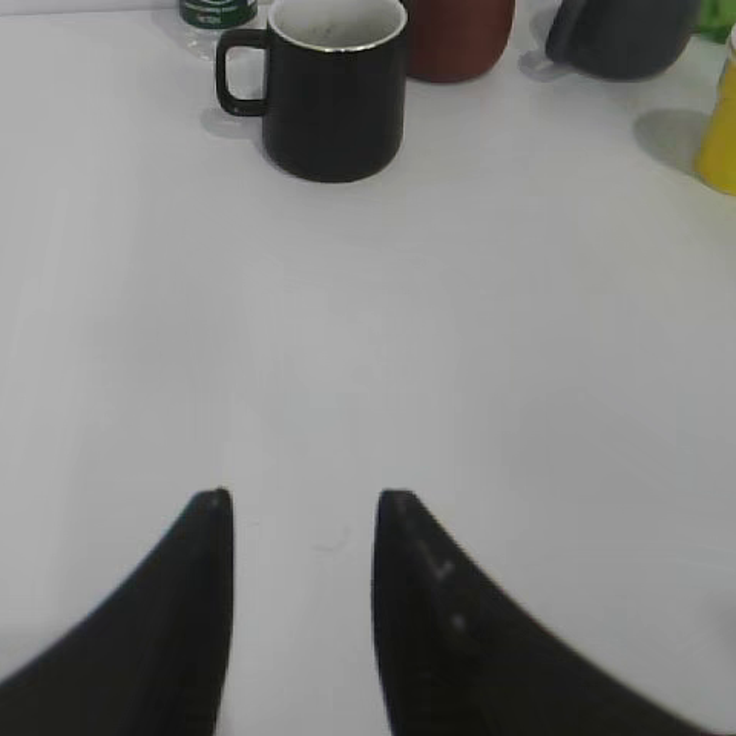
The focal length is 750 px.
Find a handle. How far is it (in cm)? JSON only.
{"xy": [241, 37], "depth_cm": 44.9}
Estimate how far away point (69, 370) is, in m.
0.364
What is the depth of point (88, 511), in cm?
31.3
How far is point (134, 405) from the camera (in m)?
0.350
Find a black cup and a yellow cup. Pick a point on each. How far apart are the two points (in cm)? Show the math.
Black cup: pixel (330, 108), depth ≈ 43.2 cm
Yellow cup: pixel (735, 161), depth ≈ 43.5 cm
Difference across the image ≈ 23.3 cm
Depth difference = 43.5 − 43.2 = 0.3 cm
Distance = √(difference across the image² + depth difference²) = √(23.3² + 0.3²) = 23.3 cm
